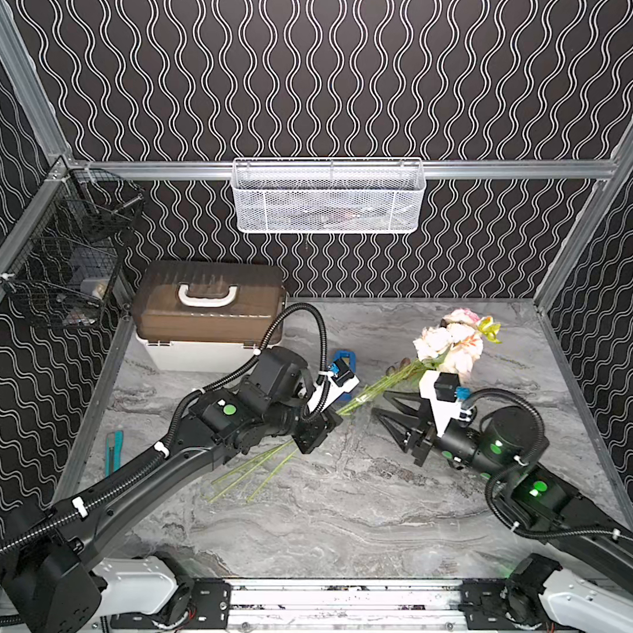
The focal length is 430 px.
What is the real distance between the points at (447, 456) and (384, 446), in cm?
33.8
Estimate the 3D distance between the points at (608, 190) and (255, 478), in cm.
99.8
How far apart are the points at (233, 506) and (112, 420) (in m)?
0.356
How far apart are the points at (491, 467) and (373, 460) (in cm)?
36.8
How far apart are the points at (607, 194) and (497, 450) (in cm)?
76.7
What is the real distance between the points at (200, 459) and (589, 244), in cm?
106.1
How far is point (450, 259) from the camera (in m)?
1.168
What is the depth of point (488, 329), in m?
0.730
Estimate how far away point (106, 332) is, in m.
1.158
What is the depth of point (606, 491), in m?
0.891
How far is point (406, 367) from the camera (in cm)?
74.9
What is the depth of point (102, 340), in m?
1.137
